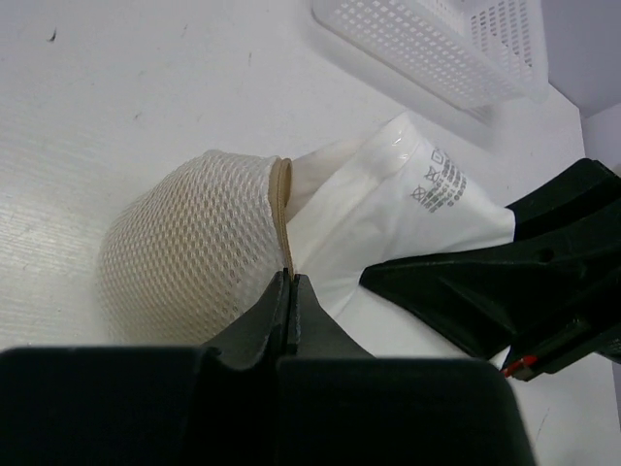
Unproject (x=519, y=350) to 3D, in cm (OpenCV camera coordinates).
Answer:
(10.1, 5.5, 18.1)

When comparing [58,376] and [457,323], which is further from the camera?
[457,323]

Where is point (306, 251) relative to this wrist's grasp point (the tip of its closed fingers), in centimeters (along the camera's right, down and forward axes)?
(0.5, -1.1, 0.4)

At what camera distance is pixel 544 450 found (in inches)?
19.60

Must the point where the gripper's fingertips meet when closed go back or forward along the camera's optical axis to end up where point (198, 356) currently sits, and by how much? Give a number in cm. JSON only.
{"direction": "back", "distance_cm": 11.3}

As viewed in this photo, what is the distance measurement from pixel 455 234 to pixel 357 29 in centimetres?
35.0

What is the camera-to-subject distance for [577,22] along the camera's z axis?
637 millimetres

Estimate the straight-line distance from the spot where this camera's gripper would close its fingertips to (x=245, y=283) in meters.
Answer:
0.03

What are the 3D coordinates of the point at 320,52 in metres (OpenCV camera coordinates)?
(0.013, -0.207, 0.428)

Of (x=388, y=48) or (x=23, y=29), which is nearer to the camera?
(x=23, y=29)

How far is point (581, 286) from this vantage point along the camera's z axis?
16.1 cm

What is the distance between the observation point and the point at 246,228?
0.531 ft

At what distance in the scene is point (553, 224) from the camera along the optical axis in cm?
17.4

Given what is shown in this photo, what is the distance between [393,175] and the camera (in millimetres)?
147

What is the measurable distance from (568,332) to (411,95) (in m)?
0.41

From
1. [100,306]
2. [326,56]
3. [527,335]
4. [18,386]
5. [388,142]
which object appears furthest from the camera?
[326,56]

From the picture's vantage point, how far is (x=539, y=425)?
50.4 centimetres

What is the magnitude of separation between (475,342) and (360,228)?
0.303ft

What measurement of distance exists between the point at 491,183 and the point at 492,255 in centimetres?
44.5

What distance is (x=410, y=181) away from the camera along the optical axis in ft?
0.49

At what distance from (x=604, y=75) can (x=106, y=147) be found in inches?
34.97

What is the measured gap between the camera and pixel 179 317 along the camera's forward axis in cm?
18.2

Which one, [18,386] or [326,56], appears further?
[326,56]

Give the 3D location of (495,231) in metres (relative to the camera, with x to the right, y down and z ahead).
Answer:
(0.082, -0.002, 0.167)

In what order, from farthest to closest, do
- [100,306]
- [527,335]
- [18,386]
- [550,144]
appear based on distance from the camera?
[550,144] > [100,306] > [527,335] > [18,386]

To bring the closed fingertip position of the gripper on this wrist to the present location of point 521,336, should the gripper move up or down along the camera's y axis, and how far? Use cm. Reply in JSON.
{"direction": "down", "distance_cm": 3.0}

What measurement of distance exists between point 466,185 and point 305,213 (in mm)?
68
